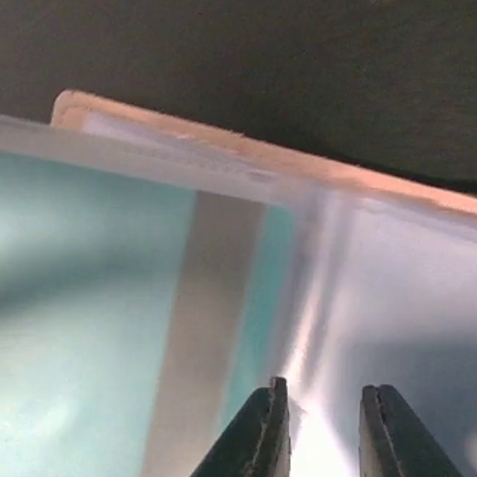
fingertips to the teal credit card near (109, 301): 4.1 cm
